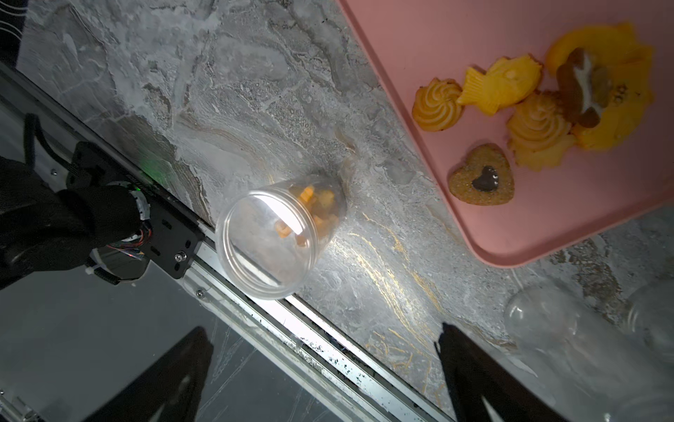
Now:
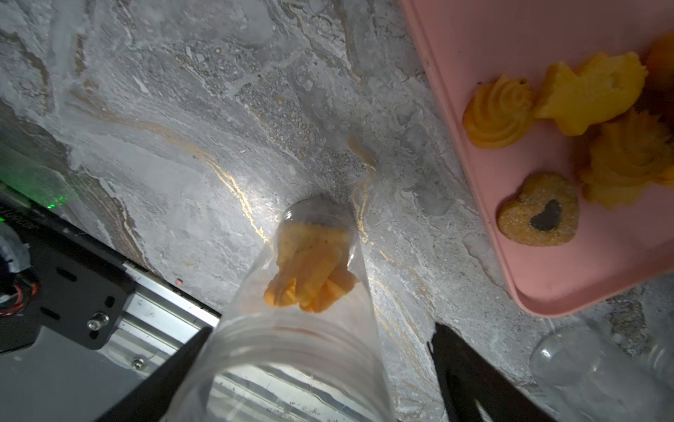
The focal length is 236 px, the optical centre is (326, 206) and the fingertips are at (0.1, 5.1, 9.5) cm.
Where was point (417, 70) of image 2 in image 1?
[378, 83]
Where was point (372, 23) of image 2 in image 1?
[347, 58]
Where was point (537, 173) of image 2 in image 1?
[475, 147]
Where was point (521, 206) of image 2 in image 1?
[463, 171]
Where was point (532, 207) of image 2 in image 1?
[470, 172]
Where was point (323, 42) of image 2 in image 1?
[317, 73]
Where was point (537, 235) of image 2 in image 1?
[479, 194]
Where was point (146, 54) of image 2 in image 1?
[219, 91]
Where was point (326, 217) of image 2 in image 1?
[323, 185]
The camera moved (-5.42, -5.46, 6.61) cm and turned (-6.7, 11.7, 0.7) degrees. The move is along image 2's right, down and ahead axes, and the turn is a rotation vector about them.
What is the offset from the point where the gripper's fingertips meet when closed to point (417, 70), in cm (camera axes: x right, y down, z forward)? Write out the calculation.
Same point in image 1: (378, 83)
Lens distortion: small
Corrected for the turn = (378, 83) rotated by (6.7, -11.7, -0.7) degrees = (329, 49)
Parallax in x = 329 − 417 = -88 px
Pixels from centre = 329 − 326 = 3 px
Depth = (focal length × move right − pixels from centre × move ahead) ÷ parallax = (236 × (-5.42) − 3 × 6.61) ÷ (-88) = (-1279.12 − 19.83) ÷ (-88) = -1298.95 ÷ (-88) = 14.8 cm
Right of the camera ≈ 5.7 cm
Down from the camera ≈ -8.0 cm
Offset = (right, down, depth) − fingertips = (5.7, -8.0, 14.8) − (0.1, 5.1, 9.5) = (5.6, -13.1, 5.3) cm
Is that point where the fingertips would close? no
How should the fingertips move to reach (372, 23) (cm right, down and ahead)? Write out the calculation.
Same point in image 1: (347, 58)
Lens distortion: small
Corrected for the turn = (347, 58) rotated by (6.7, -11.7, -0.7) degrees = (296, 16)
Parallax in x = 296 − 372 = -76 px
Pixels from centre = 296 − 326 = -30 px
Depth = (focal length × move right − pixels from centre × move ahead) ÷ parallax = (236 × (-5.42) − (-30) × 6.61) ÷ (-76) = (-1279.12 − (-198.3)) ÷ (-76) = -1080.82 ÷ (-76) = 14.2 cm
Right of the camera ≈ 2.8 cm
Down from the camera ≈ -10.3 cm
Offset = (right, down, depth) − fingertips = (2.8, -10.3, 14.2) − (0.1, 5.1, 9.5) = (2.7, -15.4, 4.7) cm
Is that point where the fingertips would close? no
